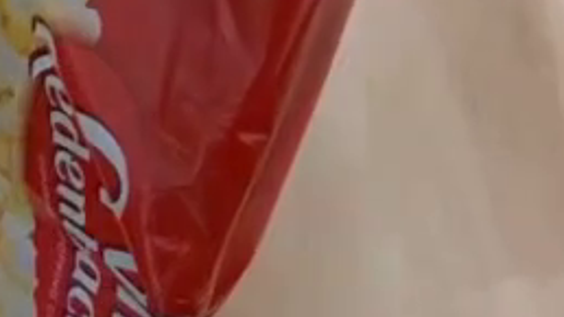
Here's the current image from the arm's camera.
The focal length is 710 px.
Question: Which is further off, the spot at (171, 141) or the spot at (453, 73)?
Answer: The spot at (453, 73).

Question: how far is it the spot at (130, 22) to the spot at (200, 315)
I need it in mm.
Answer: Around 42 mm.

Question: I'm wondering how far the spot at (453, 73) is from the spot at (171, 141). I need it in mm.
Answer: Around 122 mm.

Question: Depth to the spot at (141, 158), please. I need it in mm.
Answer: Around 96 mm.

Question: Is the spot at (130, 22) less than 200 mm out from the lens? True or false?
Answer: True.

